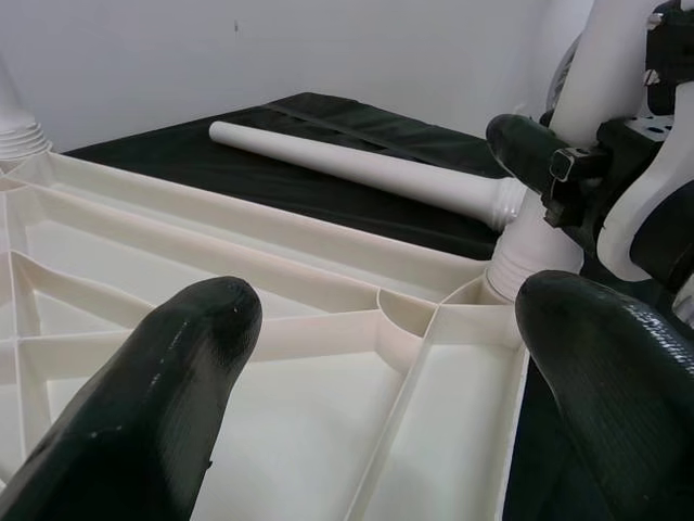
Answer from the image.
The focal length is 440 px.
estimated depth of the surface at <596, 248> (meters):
0.186
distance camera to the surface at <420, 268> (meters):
0.293
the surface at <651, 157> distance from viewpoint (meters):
0.163
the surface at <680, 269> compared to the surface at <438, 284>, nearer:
surface at <680, 269>
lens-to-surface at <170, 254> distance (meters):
0.312
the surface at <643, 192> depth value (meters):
0.162
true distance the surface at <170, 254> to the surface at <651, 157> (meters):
0.287
